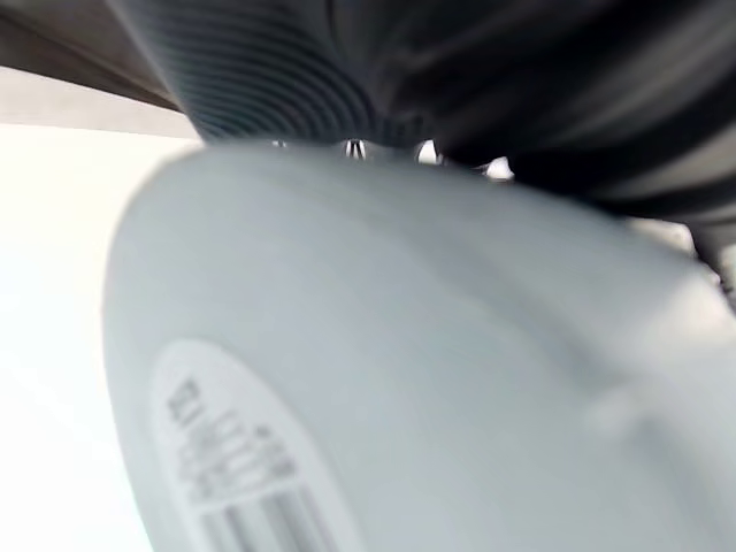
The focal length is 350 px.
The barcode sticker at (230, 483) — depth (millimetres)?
It's about 169 millimetres away.
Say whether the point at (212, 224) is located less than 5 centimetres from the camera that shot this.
Nope.
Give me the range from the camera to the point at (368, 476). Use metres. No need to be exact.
Somewhere near 0.08 metres.
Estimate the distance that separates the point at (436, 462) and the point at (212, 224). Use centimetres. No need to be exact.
About 10 centimetres, straight-line.
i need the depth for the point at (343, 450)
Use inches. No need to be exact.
The depth is 3 inches.
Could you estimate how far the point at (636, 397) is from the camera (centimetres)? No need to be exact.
Depth: 6 centimetres.
